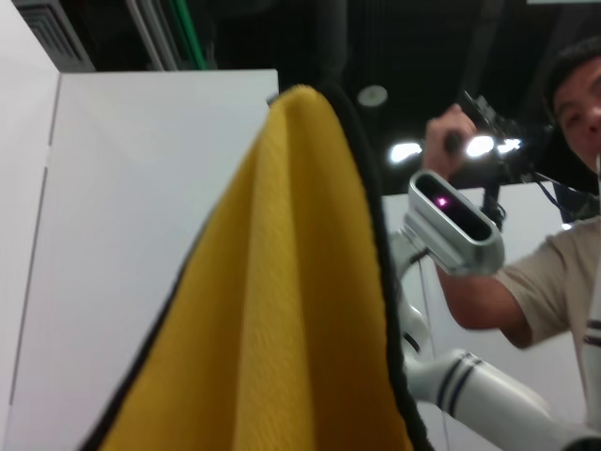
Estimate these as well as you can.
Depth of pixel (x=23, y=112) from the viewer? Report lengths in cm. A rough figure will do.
roughly 89 centimetres
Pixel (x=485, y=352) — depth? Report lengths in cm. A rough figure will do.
roughly 135 centimetres
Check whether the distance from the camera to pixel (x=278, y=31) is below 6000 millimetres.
yes
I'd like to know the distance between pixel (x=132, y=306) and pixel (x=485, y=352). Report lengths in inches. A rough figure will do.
roughly 34 inches
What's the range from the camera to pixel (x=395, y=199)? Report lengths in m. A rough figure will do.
roughly 1.64 metres
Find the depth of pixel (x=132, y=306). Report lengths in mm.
roughly 853 millimetres
